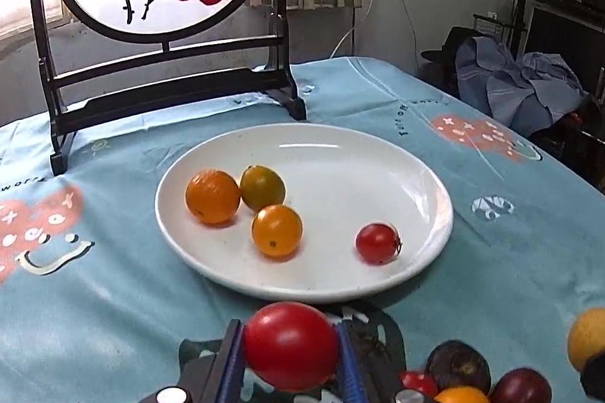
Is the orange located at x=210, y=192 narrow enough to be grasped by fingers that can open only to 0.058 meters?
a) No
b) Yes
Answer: b
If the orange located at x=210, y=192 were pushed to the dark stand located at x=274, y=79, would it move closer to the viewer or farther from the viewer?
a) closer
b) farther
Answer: b
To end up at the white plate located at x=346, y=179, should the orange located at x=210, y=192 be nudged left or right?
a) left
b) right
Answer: b
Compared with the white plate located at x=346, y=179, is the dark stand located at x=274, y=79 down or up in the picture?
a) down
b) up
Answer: b
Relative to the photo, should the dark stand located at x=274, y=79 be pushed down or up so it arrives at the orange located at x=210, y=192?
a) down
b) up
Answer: a
